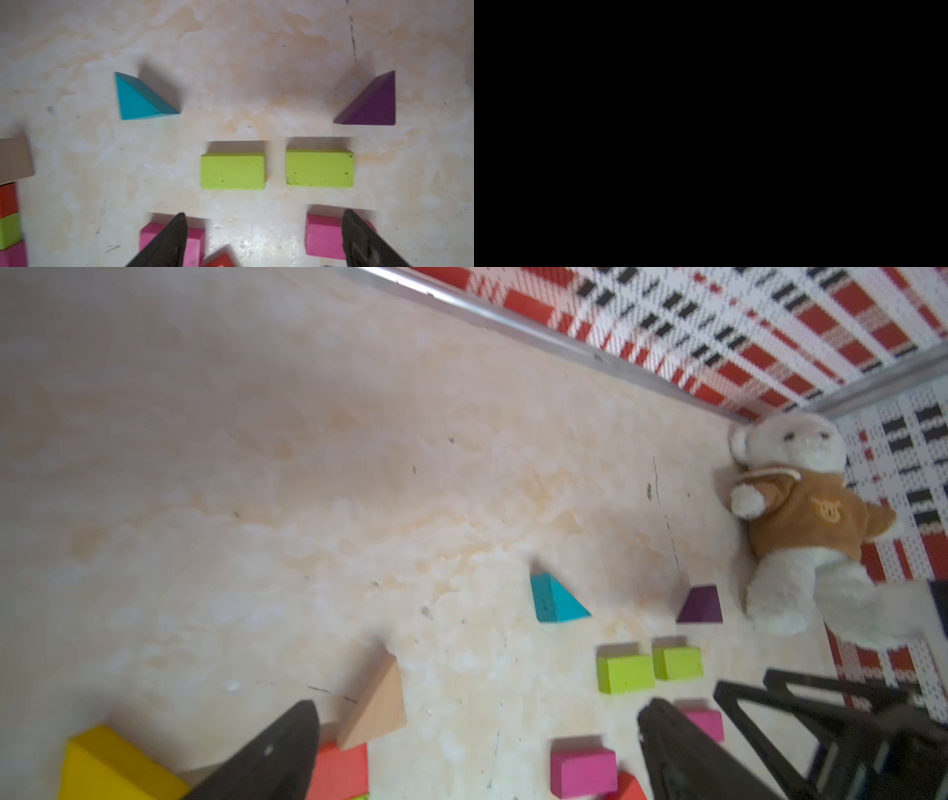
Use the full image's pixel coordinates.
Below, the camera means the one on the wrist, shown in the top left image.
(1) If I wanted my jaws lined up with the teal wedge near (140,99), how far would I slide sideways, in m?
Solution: 0.107m to the left.
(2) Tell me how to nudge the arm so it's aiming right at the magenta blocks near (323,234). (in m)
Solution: 0.055m to the right, 0.075m down.
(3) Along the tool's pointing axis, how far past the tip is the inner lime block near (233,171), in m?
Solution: 0.074m.
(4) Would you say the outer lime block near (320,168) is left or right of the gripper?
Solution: Right.
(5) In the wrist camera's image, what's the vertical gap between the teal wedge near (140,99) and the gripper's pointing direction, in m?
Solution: 0.027m up.
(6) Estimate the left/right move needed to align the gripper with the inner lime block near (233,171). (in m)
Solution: 0.026m to the left.
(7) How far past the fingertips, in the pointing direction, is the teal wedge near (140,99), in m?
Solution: 0.094m.
